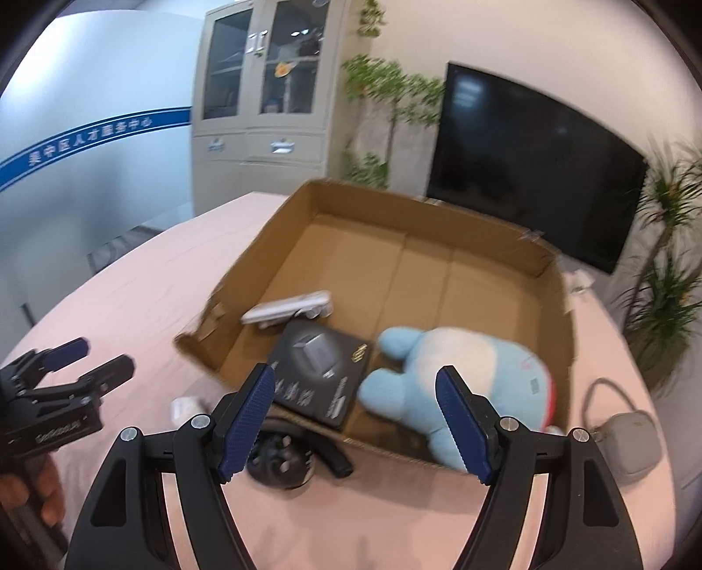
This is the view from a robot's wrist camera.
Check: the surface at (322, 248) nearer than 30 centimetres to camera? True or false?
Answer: false
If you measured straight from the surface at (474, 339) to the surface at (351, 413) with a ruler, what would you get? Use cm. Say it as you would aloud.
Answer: sixteen centimetres
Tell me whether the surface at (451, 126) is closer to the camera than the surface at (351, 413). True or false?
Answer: false
